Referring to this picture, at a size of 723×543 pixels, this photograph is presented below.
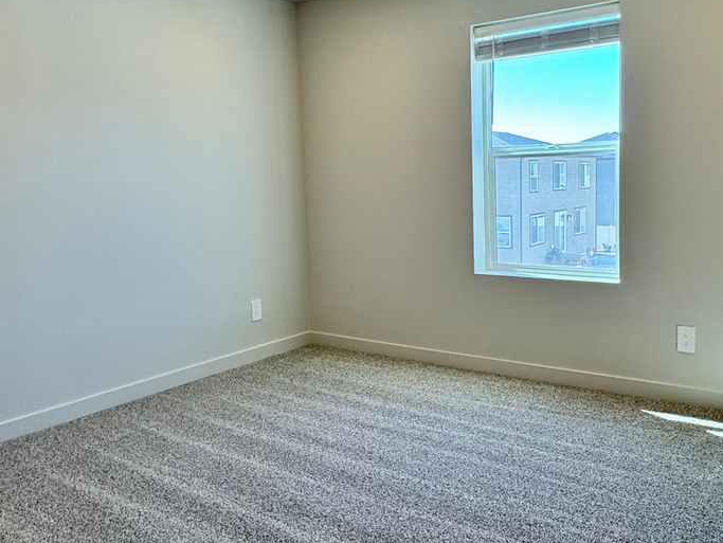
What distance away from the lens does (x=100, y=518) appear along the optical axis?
7.53 ft

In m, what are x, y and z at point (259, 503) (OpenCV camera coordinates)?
(-0.34, 0.79, 2.33)

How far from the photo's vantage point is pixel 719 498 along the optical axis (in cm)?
216

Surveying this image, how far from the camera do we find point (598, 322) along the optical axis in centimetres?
328

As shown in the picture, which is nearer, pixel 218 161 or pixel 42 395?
pixel 42 395

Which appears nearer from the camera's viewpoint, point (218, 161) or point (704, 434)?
point (704, 434)

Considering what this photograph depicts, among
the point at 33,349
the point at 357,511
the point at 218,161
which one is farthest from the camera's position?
the point at 218,161

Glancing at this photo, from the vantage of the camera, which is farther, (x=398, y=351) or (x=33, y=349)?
(x=398, y=351)

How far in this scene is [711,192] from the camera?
2.84m

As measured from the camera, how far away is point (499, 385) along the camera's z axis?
3.49 metres

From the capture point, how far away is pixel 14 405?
10.2 ft

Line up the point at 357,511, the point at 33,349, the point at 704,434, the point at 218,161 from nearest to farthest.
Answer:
the point at 357,511, the point at 704,434, the point at 33,349, the point at 218,161

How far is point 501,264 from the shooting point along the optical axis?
3723 mm

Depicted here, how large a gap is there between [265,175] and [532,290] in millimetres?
1806

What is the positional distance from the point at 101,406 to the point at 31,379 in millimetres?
379

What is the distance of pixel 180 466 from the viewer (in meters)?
2.68

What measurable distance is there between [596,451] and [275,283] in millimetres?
2336

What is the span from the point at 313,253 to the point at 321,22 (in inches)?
58.5

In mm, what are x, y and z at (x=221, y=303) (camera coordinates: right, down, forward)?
(-809, 181, 3967)

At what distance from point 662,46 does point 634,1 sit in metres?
0.26

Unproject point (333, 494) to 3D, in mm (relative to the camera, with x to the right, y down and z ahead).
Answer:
(-90, 780, 2365)

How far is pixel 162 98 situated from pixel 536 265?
2.21 meters

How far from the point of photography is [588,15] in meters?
3.11
